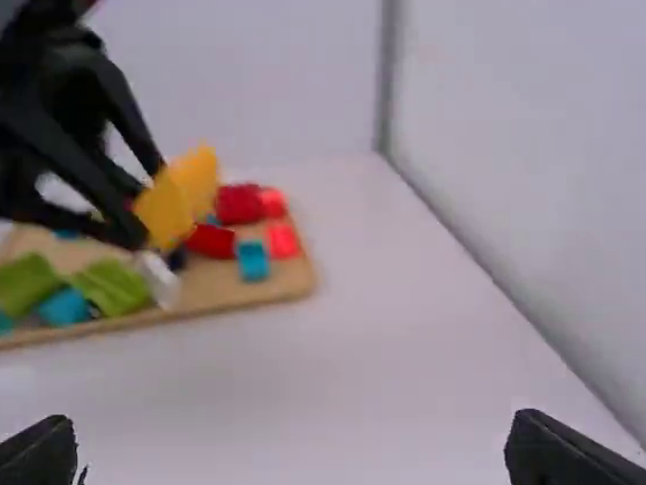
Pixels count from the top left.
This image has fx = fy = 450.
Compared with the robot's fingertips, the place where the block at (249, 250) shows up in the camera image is higher.
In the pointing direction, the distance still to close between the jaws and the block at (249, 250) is 0.412 metres.
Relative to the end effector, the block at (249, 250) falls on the left.
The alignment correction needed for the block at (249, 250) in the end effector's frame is 0.050 metres to the left and 0.133 metres down.
